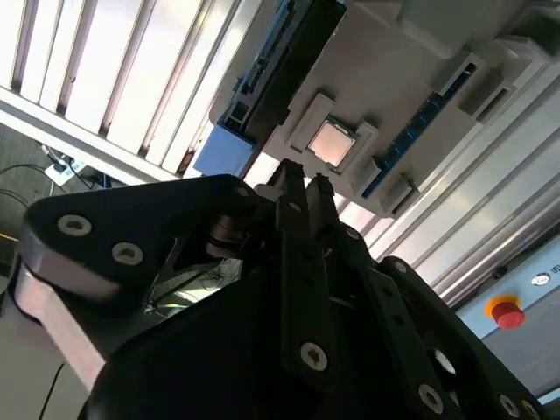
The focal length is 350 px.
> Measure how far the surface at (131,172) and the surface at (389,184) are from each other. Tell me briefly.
About 257 millimetres apart.
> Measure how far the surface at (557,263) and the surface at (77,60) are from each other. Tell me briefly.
About 499 millimetres apart.
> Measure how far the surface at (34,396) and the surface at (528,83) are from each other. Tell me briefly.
About 1146 millimetres apart.
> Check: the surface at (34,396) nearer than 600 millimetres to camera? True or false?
False
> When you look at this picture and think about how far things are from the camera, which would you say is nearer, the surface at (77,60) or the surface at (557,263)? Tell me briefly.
The surface at (77,60).
